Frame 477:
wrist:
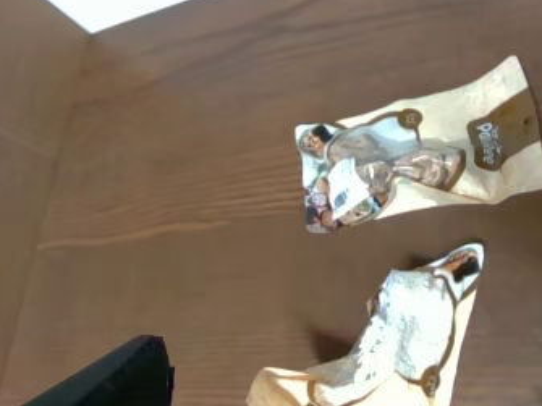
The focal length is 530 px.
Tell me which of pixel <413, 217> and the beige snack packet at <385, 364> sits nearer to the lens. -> beige snack packet at <385, 364>
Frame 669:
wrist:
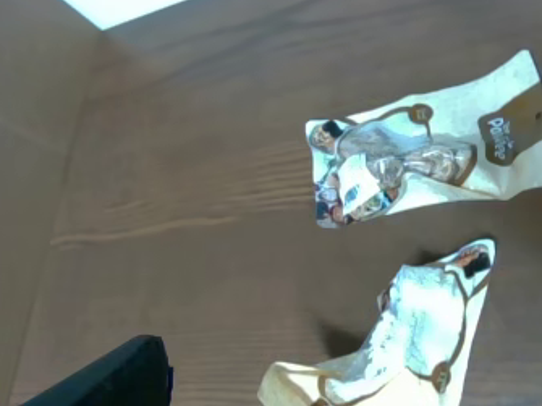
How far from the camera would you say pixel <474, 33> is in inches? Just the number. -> 19.4
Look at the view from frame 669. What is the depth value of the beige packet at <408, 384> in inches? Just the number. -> 14.9
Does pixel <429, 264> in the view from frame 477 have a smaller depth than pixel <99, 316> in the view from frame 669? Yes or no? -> Yes
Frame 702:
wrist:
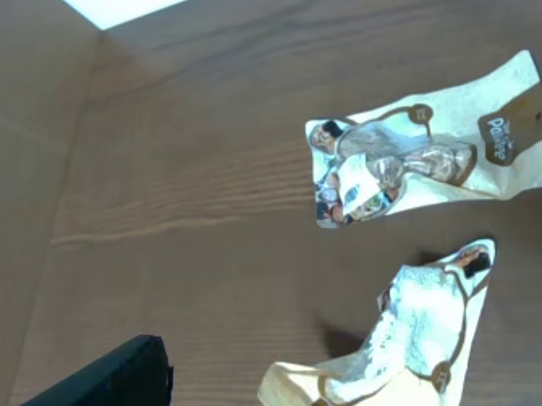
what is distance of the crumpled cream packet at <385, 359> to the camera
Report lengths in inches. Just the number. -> 14.7
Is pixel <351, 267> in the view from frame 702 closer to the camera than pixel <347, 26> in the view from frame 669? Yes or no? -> Yes
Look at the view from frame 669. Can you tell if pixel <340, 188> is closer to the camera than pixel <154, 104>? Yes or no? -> Yes
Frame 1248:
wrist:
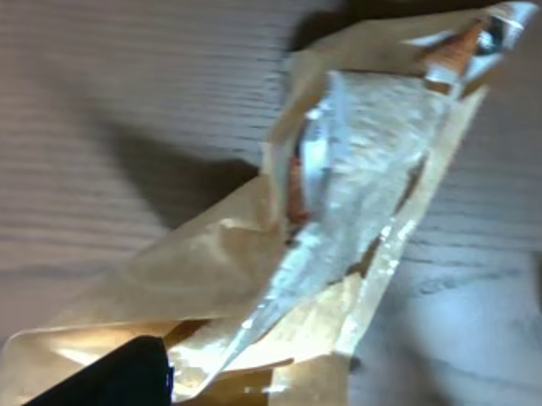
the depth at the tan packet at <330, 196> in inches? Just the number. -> 6.1
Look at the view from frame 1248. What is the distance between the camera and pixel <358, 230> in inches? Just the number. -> 6.8
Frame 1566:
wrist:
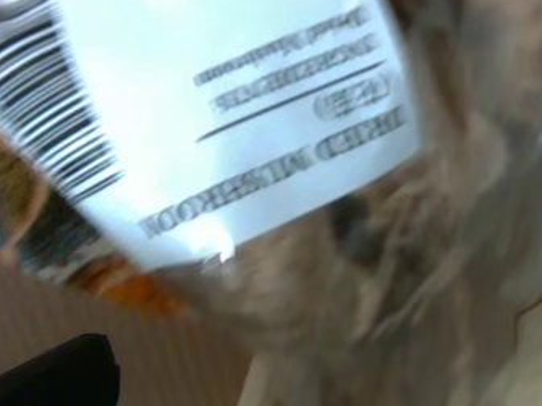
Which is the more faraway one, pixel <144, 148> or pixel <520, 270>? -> pixel <520, 270>
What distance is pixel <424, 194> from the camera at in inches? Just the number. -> 2.7
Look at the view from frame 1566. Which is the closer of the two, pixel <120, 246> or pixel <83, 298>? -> pixel <120, 246>
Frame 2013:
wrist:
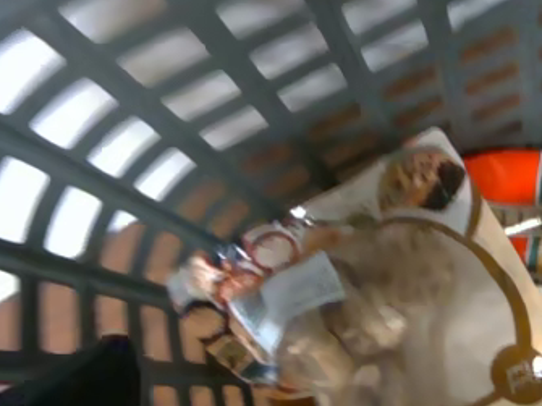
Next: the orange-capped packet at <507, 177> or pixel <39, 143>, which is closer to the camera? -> pixel <39, 143>
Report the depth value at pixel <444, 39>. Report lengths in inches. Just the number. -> 7.6
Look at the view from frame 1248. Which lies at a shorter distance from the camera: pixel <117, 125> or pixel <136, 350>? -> pixel <136, 350>
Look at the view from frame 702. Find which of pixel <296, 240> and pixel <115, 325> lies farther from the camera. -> pixel <115, 325>
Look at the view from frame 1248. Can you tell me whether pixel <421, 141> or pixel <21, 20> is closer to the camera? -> pixel <421, 141>
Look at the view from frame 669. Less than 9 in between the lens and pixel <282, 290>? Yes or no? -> No
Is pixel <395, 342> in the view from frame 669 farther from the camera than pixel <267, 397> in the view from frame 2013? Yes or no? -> Yes
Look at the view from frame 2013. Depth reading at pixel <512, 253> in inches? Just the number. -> 8.7
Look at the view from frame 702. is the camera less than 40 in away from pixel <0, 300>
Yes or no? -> Yes
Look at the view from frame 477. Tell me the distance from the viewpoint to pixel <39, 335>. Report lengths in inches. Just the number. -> 26.0
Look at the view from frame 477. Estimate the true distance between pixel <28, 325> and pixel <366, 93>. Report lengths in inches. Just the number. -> 18.8
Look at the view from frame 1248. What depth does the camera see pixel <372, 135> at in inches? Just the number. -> 6.1
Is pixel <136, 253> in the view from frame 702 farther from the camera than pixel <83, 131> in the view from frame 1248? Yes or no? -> Yes
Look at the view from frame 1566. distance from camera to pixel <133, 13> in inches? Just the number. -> 2.3
